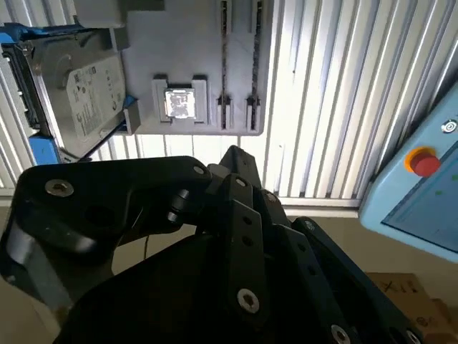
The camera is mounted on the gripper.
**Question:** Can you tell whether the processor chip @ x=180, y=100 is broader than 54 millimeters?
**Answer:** Nope.

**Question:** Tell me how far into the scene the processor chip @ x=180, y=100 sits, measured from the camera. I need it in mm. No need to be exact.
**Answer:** Roughly 339 millimeters.

